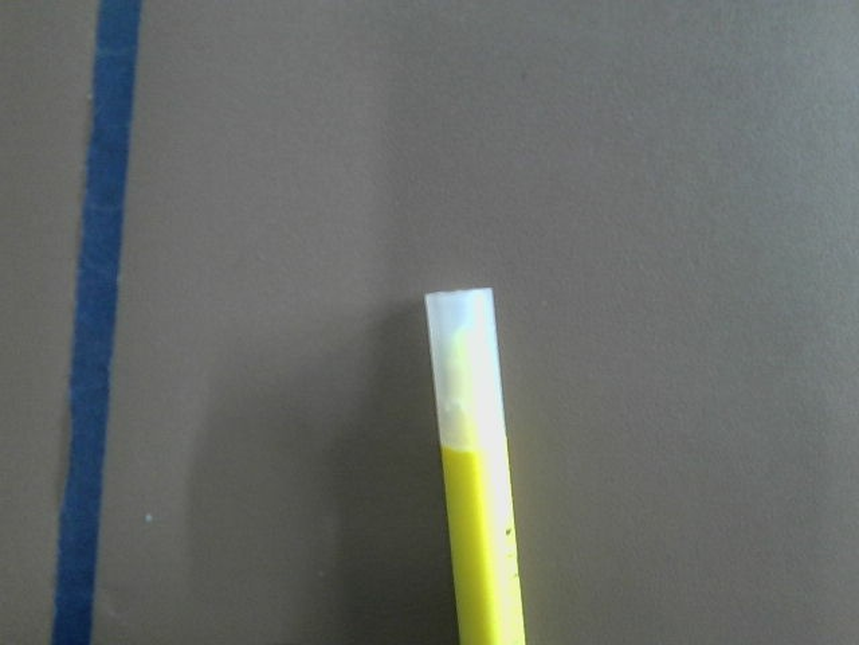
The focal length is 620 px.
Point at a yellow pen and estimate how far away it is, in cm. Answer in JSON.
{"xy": [461, 316], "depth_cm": 14.2}
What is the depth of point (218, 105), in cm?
14.8
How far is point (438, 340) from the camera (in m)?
0.144
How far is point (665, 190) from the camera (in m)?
0.150
